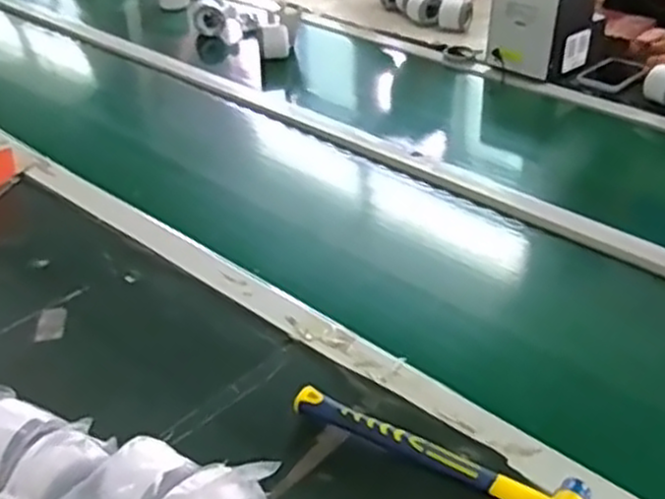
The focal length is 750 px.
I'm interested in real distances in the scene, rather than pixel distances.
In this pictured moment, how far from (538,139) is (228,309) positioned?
0.74 m

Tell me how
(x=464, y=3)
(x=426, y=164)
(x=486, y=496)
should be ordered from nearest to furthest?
(x=486, y=496)
(x=426, y=164)
(x=464, y=3)

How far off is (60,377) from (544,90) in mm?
889

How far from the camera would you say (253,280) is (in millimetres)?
804

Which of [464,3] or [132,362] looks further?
[464,3]

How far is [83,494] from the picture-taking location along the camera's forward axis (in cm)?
51.2

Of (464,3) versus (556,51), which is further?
(464,3)

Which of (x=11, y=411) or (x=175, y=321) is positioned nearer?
(x=11, y=411)

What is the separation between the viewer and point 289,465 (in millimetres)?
604

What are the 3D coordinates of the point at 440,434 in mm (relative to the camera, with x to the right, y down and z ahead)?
(90, 154, 619)

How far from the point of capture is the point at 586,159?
5.241ft

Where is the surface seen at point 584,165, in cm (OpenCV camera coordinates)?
(55.0, -18.2, 161.2)

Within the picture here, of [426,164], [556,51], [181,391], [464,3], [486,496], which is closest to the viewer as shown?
[486,496]

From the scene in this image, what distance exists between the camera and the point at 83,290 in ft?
2.63

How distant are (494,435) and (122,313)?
38.8cm

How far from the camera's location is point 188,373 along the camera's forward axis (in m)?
0.69

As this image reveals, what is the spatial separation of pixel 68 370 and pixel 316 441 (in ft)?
0.81

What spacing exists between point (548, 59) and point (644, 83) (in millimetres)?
155

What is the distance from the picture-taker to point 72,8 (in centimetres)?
189.9

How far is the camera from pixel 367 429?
0.60 metres

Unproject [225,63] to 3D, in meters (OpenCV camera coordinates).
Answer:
(-0.203, -0.356, 1.471)

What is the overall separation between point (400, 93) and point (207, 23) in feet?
2.44

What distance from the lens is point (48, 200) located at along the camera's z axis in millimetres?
963
